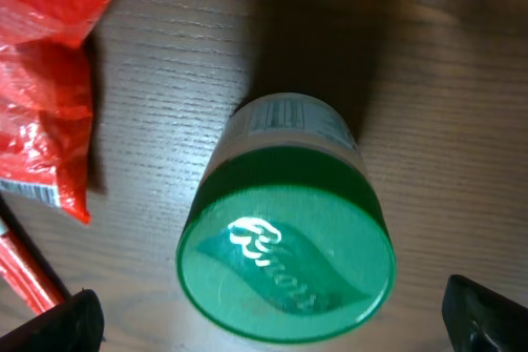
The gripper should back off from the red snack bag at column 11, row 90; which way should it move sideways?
Right
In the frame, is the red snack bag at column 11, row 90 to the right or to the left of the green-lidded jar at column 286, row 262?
Left
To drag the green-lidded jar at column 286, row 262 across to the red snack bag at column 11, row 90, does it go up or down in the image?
Up
